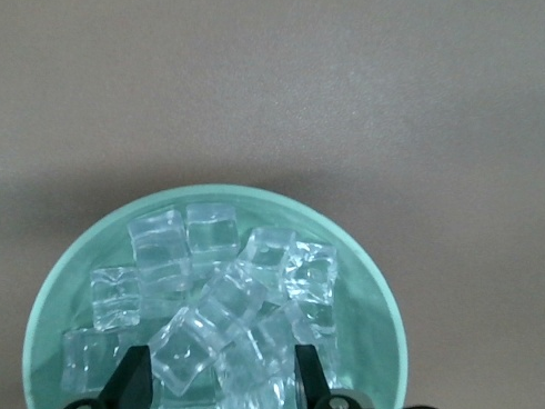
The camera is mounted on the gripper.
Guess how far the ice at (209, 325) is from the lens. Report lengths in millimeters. 173 mm
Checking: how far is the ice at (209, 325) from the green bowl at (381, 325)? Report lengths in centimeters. 6.7 cm
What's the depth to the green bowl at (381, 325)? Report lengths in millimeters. 158 mm
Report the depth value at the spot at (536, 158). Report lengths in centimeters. 20.6 cm
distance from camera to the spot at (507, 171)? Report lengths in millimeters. 206 mm
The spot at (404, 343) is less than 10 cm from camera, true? no
